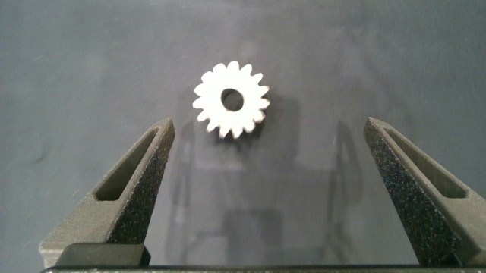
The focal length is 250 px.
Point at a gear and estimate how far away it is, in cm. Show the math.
Pixel: (231, 79)
Edge pixels: (205, 73), (254, 122)
Size in pixels = √((254 - 205)² + (122 - 73)²) = 69 px
True size ≈ 4.0 cm
Depth = focal length · true size / size in pixels = 250 · 4.0 / 69 = 14.5 cm
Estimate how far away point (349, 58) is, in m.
0.161
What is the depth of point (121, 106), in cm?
16.6
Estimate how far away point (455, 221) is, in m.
0.068
